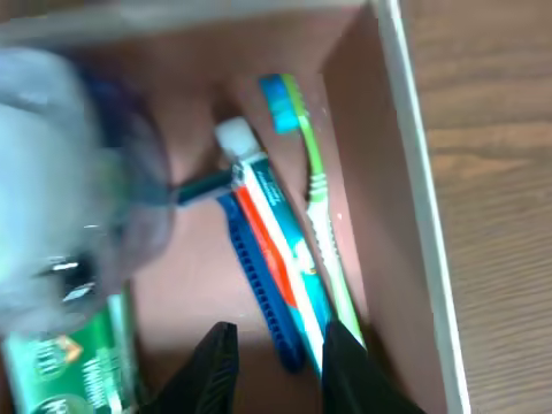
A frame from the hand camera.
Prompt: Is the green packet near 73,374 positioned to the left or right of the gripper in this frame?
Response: Left

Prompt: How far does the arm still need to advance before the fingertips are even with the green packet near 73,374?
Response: 1.8in

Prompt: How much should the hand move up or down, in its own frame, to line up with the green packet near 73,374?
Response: Down: 2.8in

